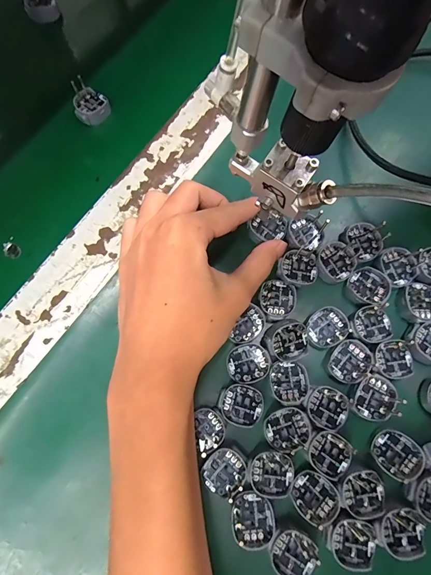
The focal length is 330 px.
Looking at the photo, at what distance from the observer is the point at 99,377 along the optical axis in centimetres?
21.7

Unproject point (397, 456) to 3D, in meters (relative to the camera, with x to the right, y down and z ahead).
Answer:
(0.111, 0.103, 0.199)

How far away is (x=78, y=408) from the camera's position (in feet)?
0.69

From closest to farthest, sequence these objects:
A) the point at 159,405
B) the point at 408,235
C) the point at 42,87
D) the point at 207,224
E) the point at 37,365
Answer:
1. the point at 159,405
2. the point at 207,224
3. the point at 37,365
4. the point at 408,235
5. the point at 42,87

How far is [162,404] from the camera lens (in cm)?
16.4

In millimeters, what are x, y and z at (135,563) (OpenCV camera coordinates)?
(-37, 127, 150)

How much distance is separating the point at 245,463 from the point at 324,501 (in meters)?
0.05

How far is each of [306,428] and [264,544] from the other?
0.07m

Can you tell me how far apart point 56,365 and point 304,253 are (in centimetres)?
18.6

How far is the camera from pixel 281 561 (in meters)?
0.18

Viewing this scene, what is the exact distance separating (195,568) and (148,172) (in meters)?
0.25

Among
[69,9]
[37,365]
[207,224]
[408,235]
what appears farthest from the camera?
[69,9]

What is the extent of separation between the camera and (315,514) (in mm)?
191

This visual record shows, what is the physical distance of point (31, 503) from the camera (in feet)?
0.65

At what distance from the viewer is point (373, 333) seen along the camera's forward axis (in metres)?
0.22

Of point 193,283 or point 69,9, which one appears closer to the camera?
point 193,283

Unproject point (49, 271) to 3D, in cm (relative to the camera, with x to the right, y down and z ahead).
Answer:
(-12.1, -1.1, 23.7)

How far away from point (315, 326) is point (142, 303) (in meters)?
0.12

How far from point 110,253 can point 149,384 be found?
4.49 inches

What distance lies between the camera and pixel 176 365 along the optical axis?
17.1 cm

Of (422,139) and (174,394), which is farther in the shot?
(422,139)

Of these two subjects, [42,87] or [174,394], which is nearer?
[174,394]

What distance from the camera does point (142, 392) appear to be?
0.17m
